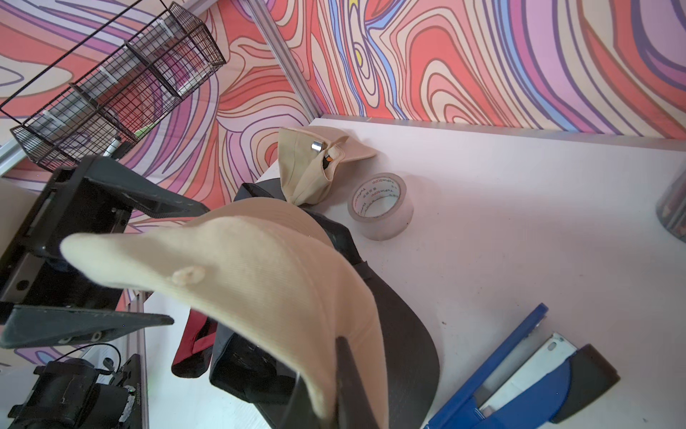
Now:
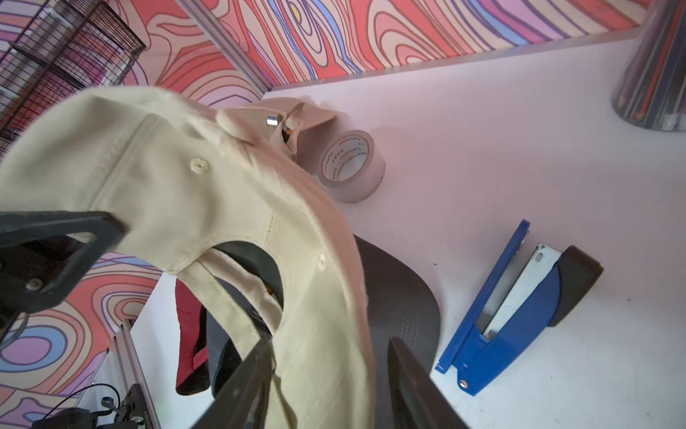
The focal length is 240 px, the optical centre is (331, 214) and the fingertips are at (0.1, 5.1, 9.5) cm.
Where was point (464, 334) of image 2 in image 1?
[460, 402]
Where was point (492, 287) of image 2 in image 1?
[497, 363]
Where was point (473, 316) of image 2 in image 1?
[472, 387]
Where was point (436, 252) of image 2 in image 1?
[448, 310]
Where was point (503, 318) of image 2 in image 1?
[504, 399]
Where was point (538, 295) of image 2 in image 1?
[545, 385]
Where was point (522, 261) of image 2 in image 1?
[533, 345]
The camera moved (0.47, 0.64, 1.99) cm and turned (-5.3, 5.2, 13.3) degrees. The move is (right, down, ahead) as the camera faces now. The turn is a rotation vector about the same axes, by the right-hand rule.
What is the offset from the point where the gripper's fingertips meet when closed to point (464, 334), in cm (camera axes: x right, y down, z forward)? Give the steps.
In image 1: (460, 402)
Lens distortion: small
Without the rotation = (460, 402) rotated by (5.3, -5.2, -13.3) degrees = (460, 333)
Disparity in x = 460 - 464 = -4 px, too small to triangulate
Depth by eye ~ 21.7 cm
Right of the camera ~ 12.1 cm
Down from the camera ~ 10.2 cm
Offset = (right, down, depth) - fingertips = (12.1, 10.2, 21.7) - (0.1, 5.1, 9.5) = (12.0, 5.1, 12.2) cm
Between the fingers? no
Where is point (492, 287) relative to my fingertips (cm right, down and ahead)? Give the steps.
In image 1: (497, 363)
Lens distortion: small
Without the rotation = (497, 363) rotated by (5.3, -5.2, -13.3) degrees = (485, 292)
Disparity in x = 485 - 492 = -7 px, too small to triangulate
Depth by eye ~ 21.9 cm
Right of the camera ~ 14.7 cm
Down from the camera ~ 6.3 cm
Offset = (right, down, depth) - fingertips = (14.7, 6.3, 21.9) - (0.1, 5.1, 9.5) = (14.6, 1.2, 12.4) cm
Between the fingers? no
